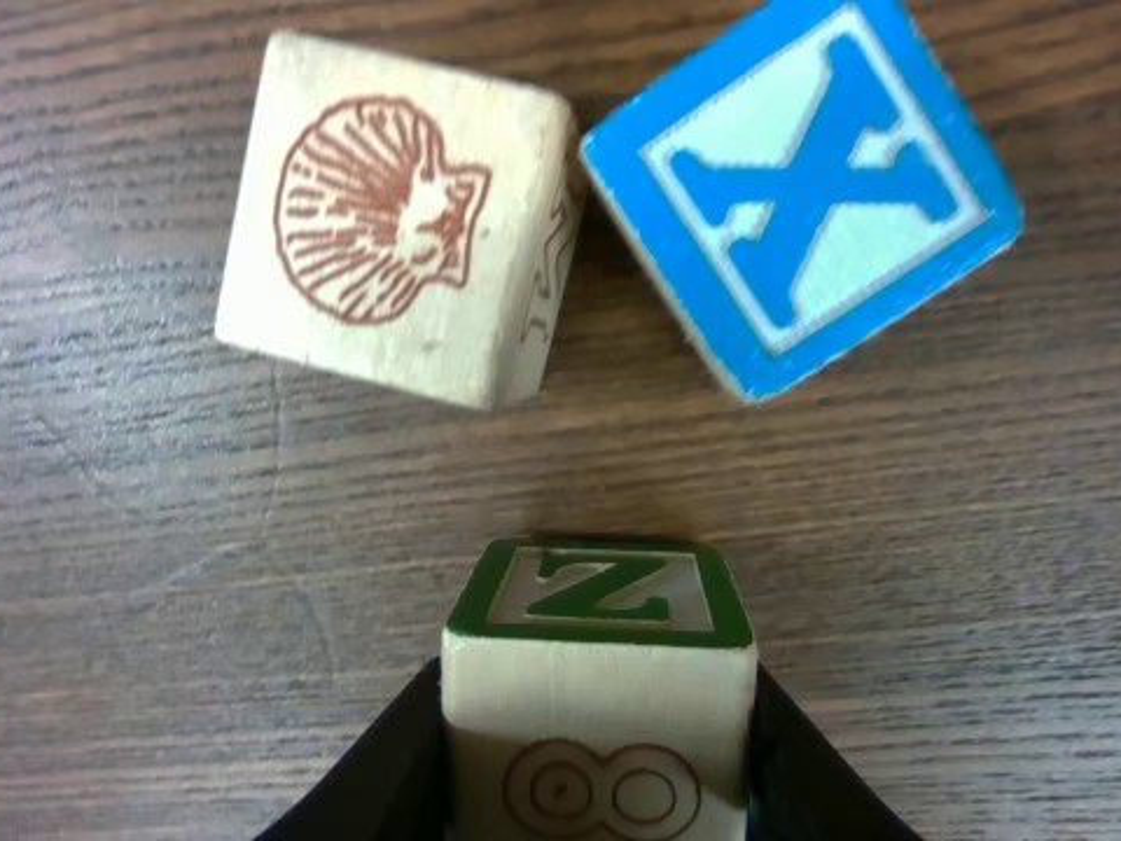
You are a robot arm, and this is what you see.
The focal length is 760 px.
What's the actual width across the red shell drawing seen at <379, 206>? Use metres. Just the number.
0.019
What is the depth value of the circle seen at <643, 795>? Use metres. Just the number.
0.077
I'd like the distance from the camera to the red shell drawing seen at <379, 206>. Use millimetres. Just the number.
71
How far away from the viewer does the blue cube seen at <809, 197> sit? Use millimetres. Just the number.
67
